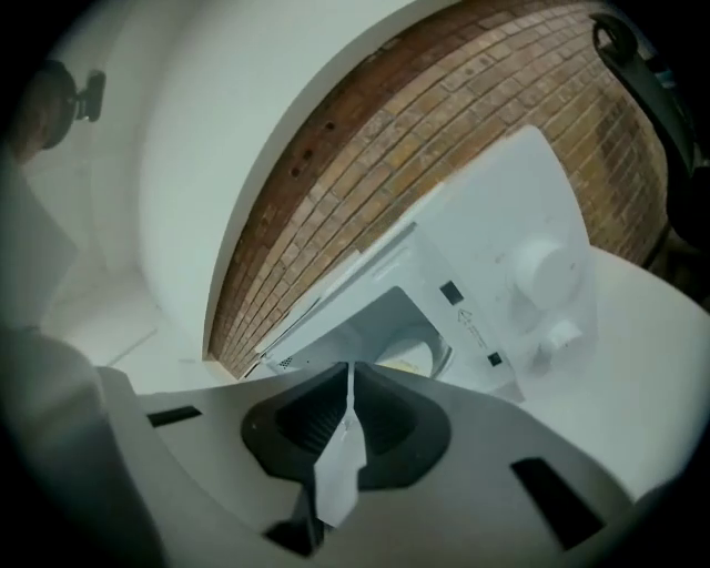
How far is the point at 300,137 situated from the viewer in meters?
0.447

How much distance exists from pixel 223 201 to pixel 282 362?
0.590m

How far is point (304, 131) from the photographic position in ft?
1.431

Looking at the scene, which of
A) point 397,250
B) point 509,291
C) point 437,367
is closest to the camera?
point 509,291

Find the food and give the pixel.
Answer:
(405, 358)

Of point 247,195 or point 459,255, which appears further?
point 247,195

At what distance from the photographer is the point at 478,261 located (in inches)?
3.70

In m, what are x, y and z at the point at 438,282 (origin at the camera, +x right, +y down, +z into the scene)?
(0.071, 0.000, 0.133)

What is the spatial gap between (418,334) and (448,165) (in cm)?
46.2

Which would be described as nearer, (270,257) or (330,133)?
(330,133)

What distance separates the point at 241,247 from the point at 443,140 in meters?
0.915

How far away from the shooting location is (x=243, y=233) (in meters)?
0.684

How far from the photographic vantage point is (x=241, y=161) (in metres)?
0.400

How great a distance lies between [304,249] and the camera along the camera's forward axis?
2.045ft

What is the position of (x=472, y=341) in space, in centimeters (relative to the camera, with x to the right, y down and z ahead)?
(12.0, 6.0, 14.7)

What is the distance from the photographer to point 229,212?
1.610ft

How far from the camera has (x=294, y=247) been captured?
2.085 feet

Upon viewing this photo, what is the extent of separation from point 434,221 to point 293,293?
0.726 metres
